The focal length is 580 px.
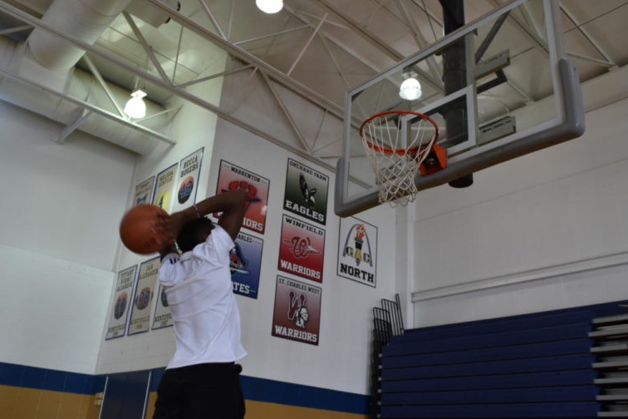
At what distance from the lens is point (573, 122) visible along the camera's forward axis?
11.9ft

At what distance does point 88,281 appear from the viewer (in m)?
8.00

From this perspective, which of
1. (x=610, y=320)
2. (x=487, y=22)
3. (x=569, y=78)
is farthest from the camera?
(x=610, y=320)

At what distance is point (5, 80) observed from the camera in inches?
289

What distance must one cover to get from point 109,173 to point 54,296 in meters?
1.97

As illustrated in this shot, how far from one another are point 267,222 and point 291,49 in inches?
95.1

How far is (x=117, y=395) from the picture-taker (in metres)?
7.10

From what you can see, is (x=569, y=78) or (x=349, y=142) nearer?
(x=569, y=78)

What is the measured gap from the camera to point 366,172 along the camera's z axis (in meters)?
5.13

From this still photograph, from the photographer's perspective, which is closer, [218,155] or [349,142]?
[349,142]

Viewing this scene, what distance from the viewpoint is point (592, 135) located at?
7.48 metres

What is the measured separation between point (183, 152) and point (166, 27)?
5.31ft

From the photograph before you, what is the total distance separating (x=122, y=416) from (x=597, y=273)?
5910mm

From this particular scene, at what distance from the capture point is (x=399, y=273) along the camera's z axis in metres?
9.04

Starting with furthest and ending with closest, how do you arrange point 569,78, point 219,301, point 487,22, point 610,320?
point 610,320, point 487,22, point 569,78, point 219,301

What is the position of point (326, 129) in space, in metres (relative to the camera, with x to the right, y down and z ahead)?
(0.19, -1.23, 8.93)

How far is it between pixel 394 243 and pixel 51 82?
5.40 meters

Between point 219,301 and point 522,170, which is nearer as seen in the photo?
point 219,301

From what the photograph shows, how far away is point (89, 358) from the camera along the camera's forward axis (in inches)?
304

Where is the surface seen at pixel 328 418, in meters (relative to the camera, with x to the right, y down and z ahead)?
(0.19, 2.69, 7.44)

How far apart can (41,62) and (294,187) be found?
353cm

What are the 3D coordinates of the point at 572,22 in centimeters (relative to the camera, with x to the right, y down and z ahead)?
(323, -233, 718)

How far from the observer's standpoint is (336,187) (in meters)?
5.18
